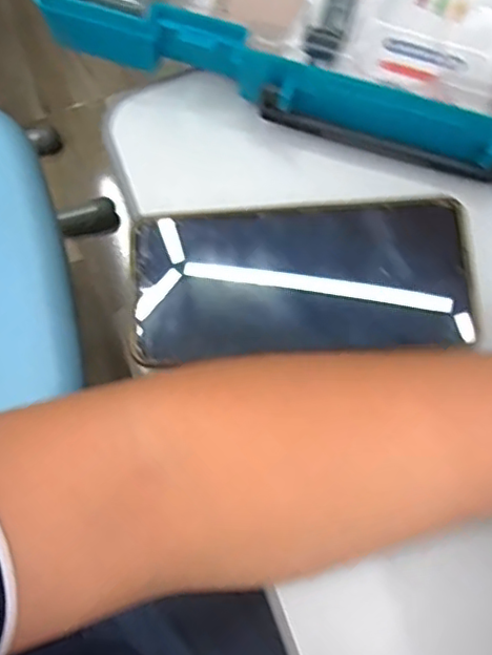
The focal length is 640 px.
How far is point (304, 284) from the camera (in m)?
0.292
